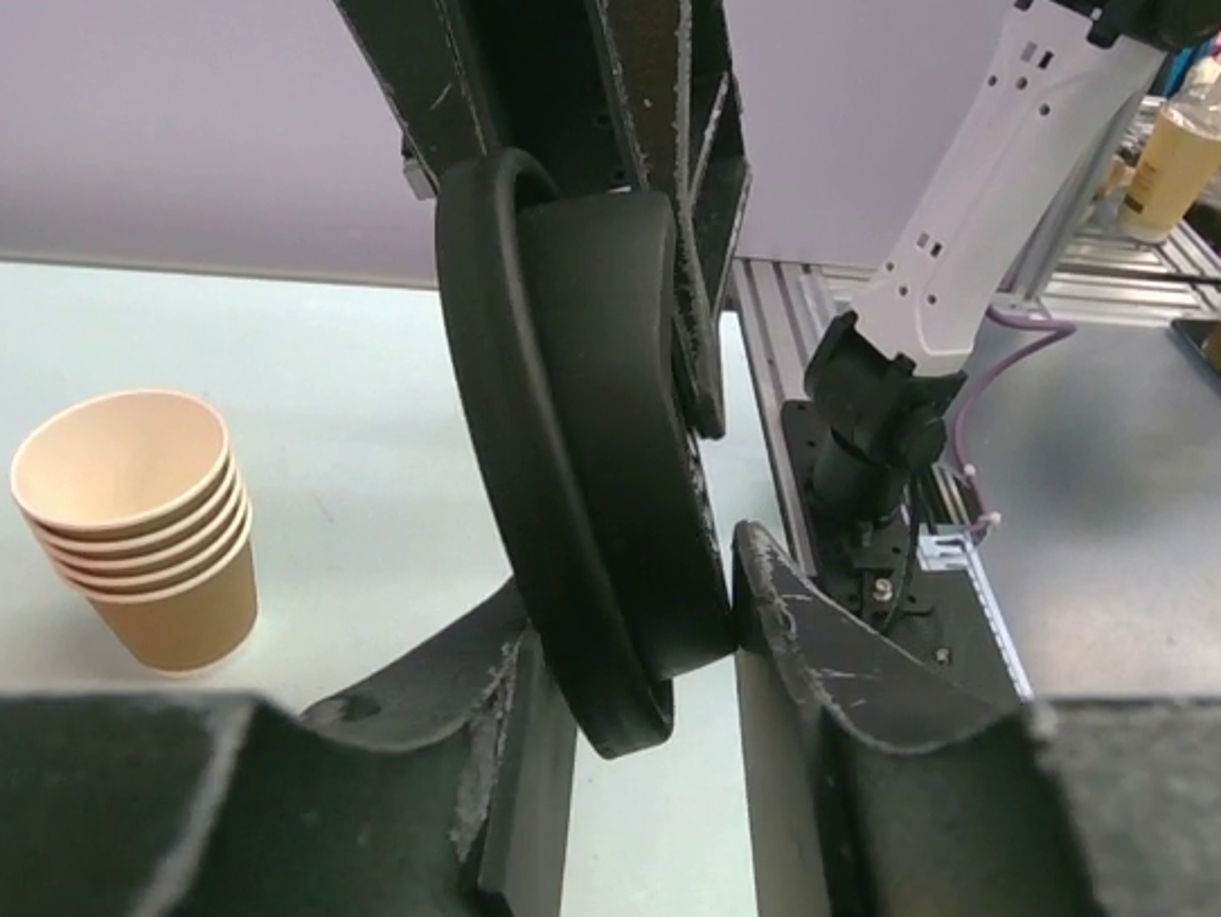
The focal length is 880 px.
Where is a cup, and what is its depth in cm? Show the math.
Position in the image: (1197, 131)
Edges: (1146, 142), (1207, 184)
Span in pixels = √((1207 - 1146)² + (184 - 142)²) = 74 px
True span ≈ 8.1 cm
Distance = focal length × true span / span in pixels = 880 × 8.1 / 74 = 96.3 cm
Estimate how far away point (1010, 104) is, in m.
0.43
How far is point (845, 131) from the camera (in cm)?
76.5
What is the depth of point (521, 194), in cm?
10.8
